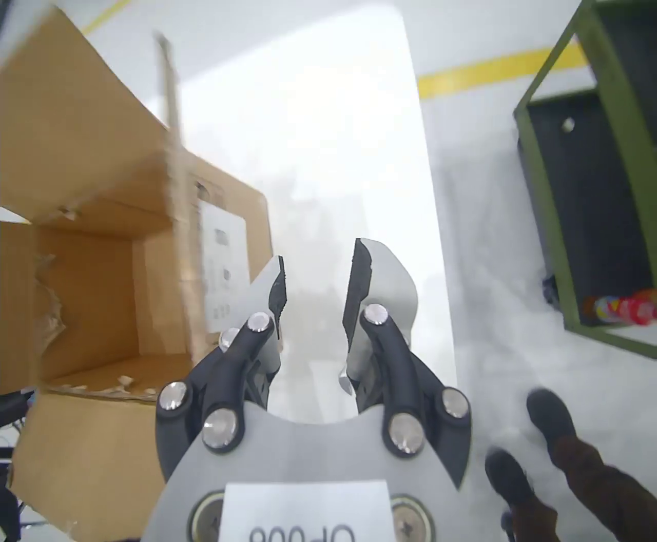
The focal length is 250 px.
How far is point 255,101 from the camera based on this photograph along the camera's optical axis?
39.3cm

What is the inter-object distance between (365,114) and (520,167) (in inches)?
31.24

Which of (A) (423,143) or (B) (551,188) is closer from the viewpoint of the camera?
(A) (423,143)

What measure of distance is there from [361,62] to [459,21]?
98.8 centimetres

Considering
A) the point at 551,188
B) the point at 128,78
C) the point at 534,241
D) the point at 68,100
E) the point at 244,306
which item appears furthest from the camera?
the point at 128,78

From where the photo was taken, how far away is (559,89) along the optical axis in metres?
0.799

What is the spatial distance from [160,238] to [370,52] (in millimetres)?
453

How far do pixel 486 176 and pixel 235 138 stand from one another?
847 mm

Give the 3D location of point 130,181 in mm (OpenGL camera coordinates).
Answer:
(-211, 83, -262)

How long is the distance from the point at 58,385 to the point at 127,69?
1959 millimetres

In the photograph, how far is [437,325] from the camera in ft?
0.966

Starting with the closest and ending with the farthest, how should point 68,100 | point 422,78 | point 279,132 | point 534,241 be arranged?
point 68,100 → point 279,132 → point 534,241 → point 422,78

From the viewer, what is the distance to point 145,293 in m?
0.441

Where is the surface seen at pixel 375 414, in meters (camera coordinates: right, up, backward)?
(0.013, -0.040, -0.061)

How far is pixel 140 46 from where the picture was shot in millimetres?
1404

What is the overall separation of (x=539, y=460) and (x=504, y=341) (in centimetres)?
40.9

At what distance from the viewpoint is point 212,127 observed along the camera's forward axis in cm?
41.6

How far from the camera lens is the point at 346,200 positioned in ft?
1.113

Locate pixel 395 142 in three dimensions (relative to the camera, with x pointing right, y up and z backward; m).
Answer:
(0.095, 0.152, -0.323)

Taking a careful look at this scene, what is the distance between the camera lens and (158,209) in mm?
346

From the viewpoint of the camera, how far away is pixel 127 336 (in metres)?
0.425

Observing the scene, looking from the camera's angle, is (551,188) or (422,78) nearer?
(551,188)

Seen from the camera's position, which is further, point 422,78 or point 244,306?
point 422,78
